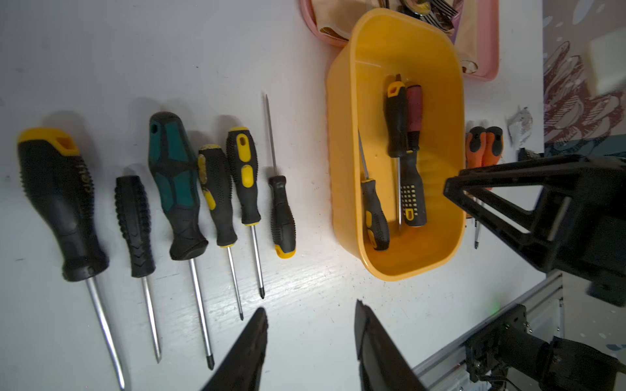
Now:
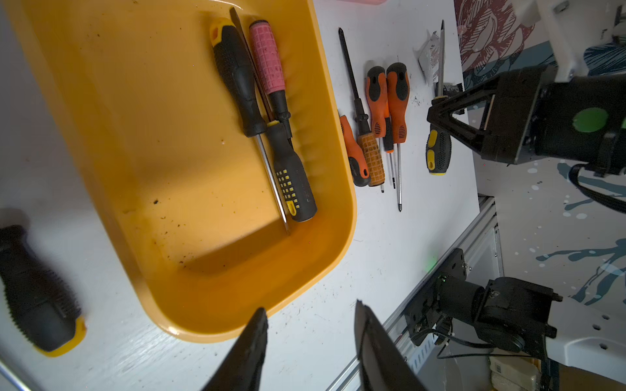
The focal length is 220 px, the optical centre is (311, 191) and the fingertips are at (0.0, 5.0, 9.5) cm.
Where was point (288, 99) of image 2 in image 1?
[420, 137]
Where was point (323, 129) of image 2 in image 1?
[443, 163]
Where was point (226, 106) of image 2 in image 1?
[382, 134]
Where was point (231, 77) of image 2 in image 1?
[392, 118]
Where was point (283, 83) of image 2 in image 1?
[420, 126]
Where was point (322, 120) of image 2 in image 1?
[443, 156]
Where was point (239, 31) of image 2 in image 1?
[405, 90]
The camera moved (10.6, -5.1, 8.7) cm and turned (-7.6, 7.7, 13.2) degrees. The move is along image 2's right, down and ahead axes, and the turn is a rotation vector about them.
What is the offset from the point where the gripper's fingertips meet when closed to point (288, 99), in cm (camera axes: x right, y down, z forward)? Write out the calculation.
Match in image 1: (420, 137)
Lens distortion: small
Without the rotation = (420, 137) rotated by (7.6, -7.7, -13.2) degrees = (372, 88)
Disparity in x = 372 - 288 = 84 px
Pixels from centre = 372 - 311 = 61 px
Depth = (focal length × move right - pixels from centre × move ahead) / disparity = (220 × 10.6 - 61 × 8.7) / 84 = (2332 - 530.7) / 84 = 1801.3 / 84 = 21.4 cm
Right of the camera ≈ -2.3 cm
Down from the camera ≈ -8.4 cm
From the fingertips = (right, down, depth) - fingertips = (-2.3, -8.4, 21.4) - (0.0, 5.0, 9.5) = (-2.3, -13.4, 11.9) cm
Would the fingertips close on that exact spot? no
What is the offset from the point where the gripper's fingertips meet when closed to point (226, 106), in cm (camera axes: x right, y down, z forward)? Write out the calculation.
Match in image 1: (382, 134)
Lens distortion: small
Without the rotation = (382, 134) rotated by (7.6, -7.7, -13.2) degrees = (335, 92)
Disparity in x = 335 - 226 = 109 px
Pixels from centre = 335 - 311 = 24 px
Depth = (focal length × move right - pixels from centre × move ahead) / disparity = (220 × 10.6 - 24 × 8.7) / 109 = (2332 - 208.8) / 109 = 2123.2 / 109 = 19.5 cm
Right of the camera ≈ -7.5 cm
Down from the camera ≈ -7.1 cm
From the fingertips = (right, down, depth) - fingertips = (-7.5, -7.1, 19.5) - (0.0, 5.0, 9.5) = (-7.5, -12.1, 10.0) cm
Would the fingertips close on that exact spot? no
